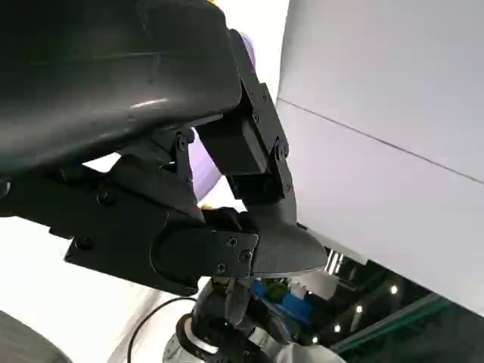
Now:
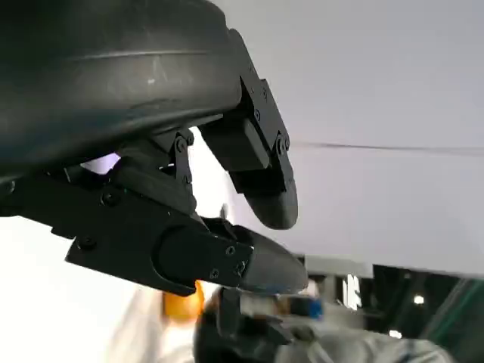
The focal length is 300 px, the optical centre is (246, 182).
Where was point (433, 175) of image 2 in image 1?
[480, 209]
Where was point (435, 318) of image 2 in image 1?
[401, 311]
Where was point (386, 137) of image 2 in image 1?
[453, 156]
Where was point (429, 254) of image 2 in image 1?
[433, 273]
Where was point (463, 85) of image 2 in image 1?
out of view
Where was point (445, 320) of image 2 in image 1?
[409, 315]
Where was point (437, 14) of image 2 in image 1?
out of view
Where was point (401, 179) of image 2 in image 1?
[445, 200]
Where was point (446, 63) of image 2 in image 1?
out of view
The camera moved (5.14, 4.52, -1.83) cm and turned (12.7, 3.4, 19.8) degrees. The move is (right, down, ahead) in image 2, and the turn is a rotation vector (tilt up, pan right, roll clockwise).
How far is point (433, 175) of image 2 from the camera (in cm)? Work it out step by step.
Same point in image 1: (480, 209)
Lens distortion: small
With the camera's turn undone = (480, 209) rotated by (-12.7, -3.4, -19.8) degrees = (463, 197)
Disparity in x = 463 - 433 = 30 px
Pixels from centre = 463 - 246 = 217 px
Depth = (focal length × move right - pixels from centre × move ahead) / disparity = (300 × 5.14 - 217 × (-1.83)) / 30 = (1542 - (-397.11)) / 30 = 1939.11 / 30 = 64.6 cm
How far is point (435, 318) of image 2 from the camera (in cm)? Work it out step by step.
Same point in image 1: (401, 311)
Lens distortion: small
With the camera's turn undone = (401, 311) rotated by (-12.7, -3.4, -19.8) degrees = (443, 326)
Disparity in x = 443 - 435 = 8 px, too small to triangulate
Depth by eye ≈ 256.5 cm
